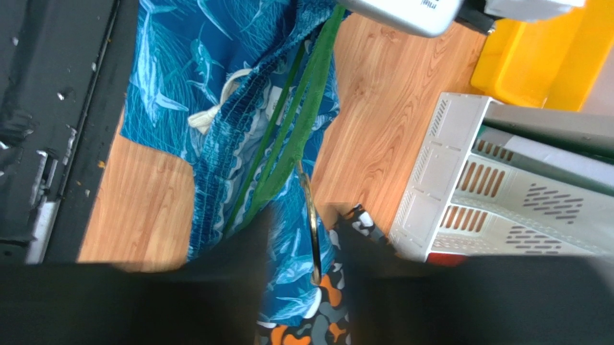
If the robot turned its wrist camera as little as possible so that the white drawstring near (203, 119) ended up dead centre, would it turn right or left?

Left.

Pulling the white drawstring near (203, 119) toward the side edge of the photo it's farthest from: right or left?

Right.

